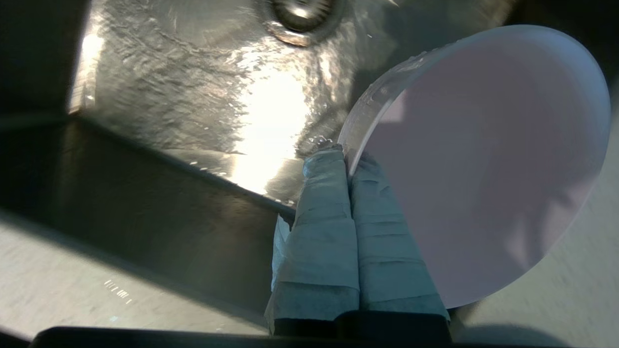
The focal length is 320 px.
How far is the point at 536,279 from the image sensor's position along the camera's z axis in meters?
0.250

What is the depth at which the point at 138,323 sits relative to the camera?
10.97 inches

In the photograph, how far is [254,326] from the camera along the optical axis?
271 millimetres

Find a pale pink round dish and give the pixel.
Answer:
(483, 165)

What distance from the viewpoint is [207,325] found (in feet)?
0.909
